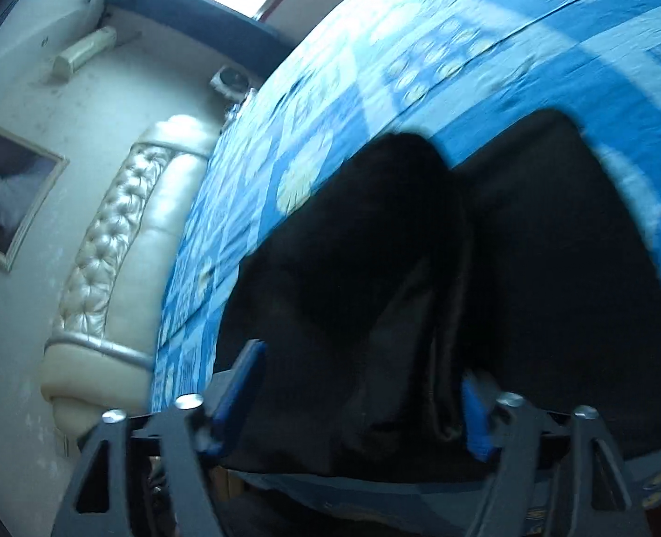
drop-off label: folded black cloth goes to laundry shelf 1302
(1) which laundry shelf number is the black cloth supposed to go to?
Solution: it should go to laundry shelf 1302.
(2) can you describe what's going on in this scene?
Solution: a gripper with two jaws is reaching over a bed where some dark, folded fabric is lying on a blue patterned sheet. the view is tilted, with the head of the bed and a pale wall off to the left. something framed hangs on that wall.
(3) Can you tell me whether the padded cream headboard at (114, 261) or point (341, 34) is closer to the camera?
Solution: point (341, 34)
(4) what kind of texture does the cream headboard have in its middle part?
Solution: tufted, with button dimples
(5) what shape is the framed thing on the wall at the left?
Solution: rectangular, partly cut off
